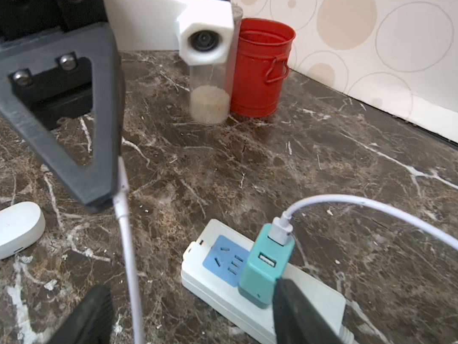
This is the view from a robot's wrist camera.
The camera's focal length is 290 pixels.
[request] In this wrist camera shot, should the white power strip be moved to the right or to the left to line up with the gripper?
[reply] left
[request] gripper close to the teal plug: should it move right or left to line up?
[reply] right
